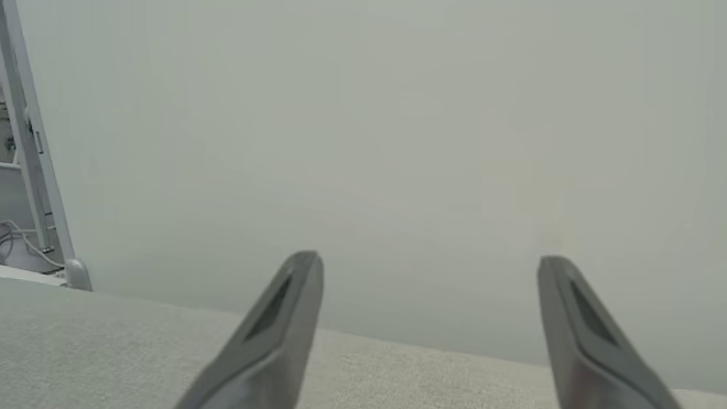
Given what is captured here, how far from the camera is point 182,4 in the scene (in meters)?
0.69

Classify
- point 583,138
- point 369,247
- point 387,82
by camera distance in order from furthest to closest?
point 369,247
point 387,82
point 583,138

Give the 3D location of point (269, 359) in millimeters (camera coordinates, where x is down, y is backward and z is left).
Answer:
(24, -82, 14)

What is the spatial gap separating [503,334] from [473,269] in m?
0.09

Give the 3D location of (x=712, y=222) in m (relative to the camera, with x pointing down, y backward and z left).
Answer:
(0.018, -0.516, -0.351)

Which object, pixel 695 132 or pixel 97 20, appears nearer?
pixel 695 132

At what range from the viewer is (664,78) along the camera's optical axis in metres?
0.49

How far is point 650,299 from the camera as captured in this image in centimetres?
56.5

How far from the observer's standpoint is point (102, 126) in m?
0.82

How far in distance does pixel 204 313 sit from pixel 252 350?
490 millimetres

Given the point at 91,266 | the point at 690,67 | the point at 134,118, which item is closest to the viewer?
the point at 690,67

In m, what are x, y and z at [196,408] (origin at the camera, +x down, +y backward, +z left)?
(0.028, -0.074, 0.023)

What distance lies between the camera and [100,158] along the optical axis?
0.85 metres

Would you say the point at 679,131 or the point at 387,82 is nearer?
the point at 679,131

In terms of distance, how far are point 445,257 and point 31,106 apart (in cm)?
68.4

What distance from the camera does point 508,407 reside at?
39.9cm

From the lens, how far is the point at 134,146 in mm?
808

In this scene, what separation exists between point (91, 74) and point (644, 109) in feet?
2.38

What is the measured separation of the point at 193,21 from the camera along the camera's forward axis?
2.283 ft

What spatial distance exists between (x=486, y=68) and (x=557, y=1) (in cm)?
9.4

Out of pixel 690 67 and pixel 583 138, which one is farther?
pixel 583 138

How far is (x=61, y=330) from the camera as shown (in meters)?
0.50

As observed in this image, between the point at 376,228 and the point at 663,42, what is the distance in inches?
14.83
